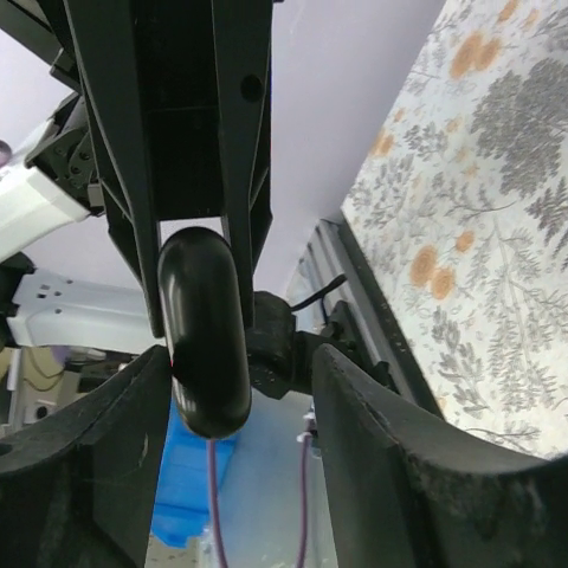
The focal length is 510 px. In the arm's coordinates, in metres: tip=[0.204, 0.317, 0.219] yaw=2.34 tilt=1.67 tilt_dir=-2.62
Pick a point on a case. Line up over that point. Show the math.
Case: pixel (205, 331)
Going straight down, the gripper lands at: (241, 352)
Gap right in the image ≈ 0.003 m
Gap up in the image ≈ 0.001 m
Image right, in the arm's axes = (cos(yaw), sin(yaw)) = (cos(2.34), sin(2.34)) = (-0.696, 0.718)
Image up, in the arm's axes = (-sin(yaw), cos(yaw)) = (-0.718, -0.696)
Move = gap right × image right + gap up × image up = 0.003 × (-0.696, 0.718) + 0.001 × (-0.718, -0.696) = (-0.003, 0.001) m
New position = tip + move = (0.204, 0.317) + (-0.003, 0.001) = (0.201, 0.318) m
Length of the move = √((-0.003)² + 0.001²) = 0.003 m
Lined up already (within 0.02 m)? 0.003 < 0.02, so yes
